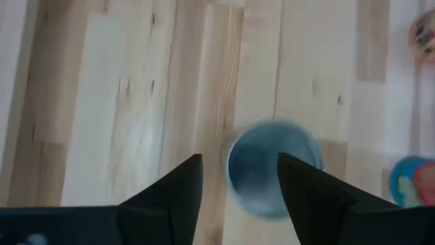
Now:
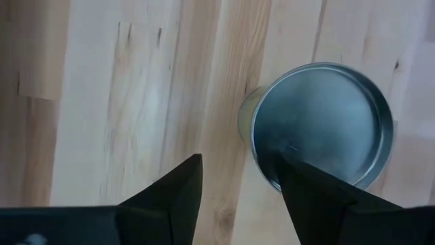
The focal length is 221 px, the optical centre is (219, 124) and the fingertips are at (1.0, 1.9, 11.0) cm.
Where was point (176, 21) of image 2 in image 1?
[165, 74]
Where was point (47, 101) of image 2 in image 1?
[57, 145]
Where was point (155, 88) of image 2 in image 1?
[150, 129]
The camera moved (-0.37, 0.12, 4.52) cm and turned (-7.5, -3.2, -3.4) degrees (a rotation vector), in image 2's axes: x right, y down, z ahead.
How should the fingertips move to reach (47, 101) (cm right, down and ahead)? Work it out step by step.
In image 1: (57, 145)
Lens distortion: small
Without the rotation = (57, 145) rotated by (7.5, 3.2, 3.4) degrees = (75, 107)
Disparity in x = 75 - 47 = 28 px
Pixels from centre = 75 - 219 = -144 px
Depth = (focal length * move right - pixels from centre * move ahead) / disparity = (221 * (-0.37) - (-144) * 4.52) / 28 = (-81.77 - (-650.88)) / 28 = 569.11 / 28 = 20.3 cm
Right of the camera ~ -16.1 cm
Down from the camera ~ -2.2 cm
Offset = (right, down, depth) - fingertips = (-16.1, -2.2, 20.3) - (1.0, 1.9, 11.0) = (-17.1, -4.1, 9.3) cm
Between the fingers? no
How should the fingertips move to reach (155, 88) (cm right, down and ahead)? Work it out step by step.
In image 1: (150, 129)
Lens distortion: small
Without the rotation = (150, 129) rotated by (7.5, 3.2, 3.4) degrees = (164, 96)
Disparity in x = 164 - 155 = 9 px, too small to triangulate
Estimated depth ~ 19.8 cm
Right of the camera = (x - centre x) * depth / focal length = (155 - 219) * 19.8 / 221 = -5.7 cm
Down from the camera = (y - centre y) * depth / focal length = (88 - 124) * 19.8 / 221 = -3.2 cm
Offset = (right, down, depth) - fingertips = (-5.7, -3.2, 19.8) - (1.0, 1.9, 11.0) = (-6.7, -5.1, 8.8) cm
Between the fingers? no
